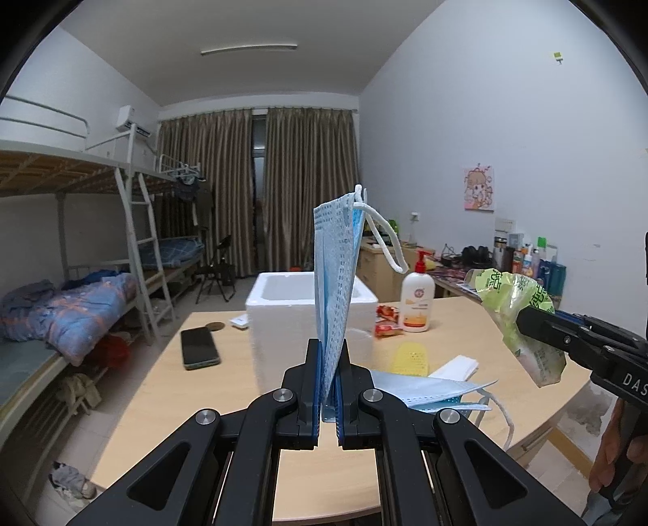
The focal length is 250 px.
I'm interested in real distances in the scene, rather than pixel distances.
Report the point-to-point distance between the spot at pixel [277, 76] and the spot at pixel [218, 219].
2.41 m

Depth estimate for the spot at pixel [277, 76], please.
2.69 m

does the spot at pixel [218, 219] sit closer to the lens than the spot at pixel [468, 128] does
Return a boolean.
False

